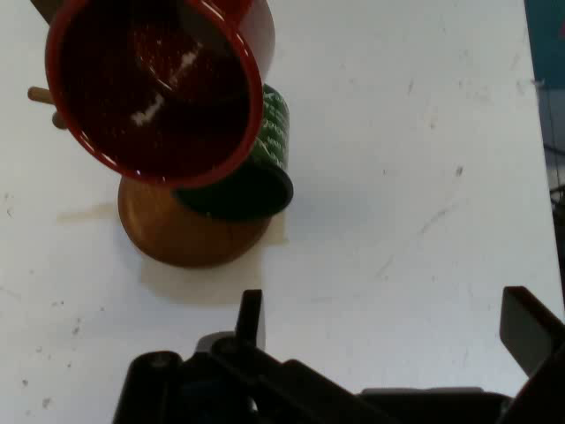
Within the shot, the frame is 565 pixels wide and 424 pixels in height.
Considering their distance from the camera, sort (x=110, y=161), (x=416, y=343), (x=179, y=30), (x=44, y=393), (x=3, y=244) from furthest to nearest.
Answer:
(x=3, y=244) → (x=44, y=393) → (x=416, y=343) → (x=179, y=30) → (x=110, y=161)

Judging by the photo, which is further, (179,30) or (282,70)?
(282,70)

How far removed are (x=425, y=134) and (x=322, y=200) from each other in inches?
4.32

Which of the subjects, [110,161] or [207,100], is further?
[207,100]

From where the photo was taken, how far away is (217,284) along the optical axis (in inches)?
18.02

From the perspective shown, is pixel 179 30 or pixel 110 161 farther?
pixel 179 30

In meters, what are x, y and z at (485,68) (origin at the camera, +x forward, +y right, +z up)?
(0.498, 0.187, 0.132)

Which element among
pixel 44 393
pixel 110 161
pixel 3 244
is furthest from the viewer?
pixel 3 244

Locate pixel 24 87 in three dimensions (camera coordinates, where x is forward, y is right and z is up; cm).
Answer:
(59.3, -28.5, 13.6)

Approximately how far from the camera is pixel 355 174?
477mm

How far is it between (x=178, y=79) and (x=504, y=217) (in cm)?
28.2

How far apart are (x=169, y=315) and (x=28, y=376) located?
0.423ft

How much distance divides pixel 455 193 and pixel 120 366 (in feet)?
1.033

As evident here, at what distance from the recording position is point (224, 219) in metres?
0.459

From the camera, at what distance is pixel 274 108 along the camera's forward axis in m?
0.370

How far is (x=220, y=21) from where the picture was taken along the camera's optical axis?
0.225 m

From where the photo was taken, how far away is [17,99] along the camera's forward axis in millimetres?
588

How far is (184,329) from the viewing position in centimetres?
44.7

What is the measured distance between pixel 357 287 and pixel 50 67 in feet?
0.933

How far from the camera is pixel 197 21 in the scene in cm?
29.8

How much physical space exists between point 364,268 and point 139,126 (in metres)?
0.226

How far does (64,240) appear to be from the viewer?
19.84 inches

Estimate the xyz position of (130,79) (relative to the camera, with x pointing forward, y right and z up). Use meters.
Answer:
(0.298, -0.085, 0.073)
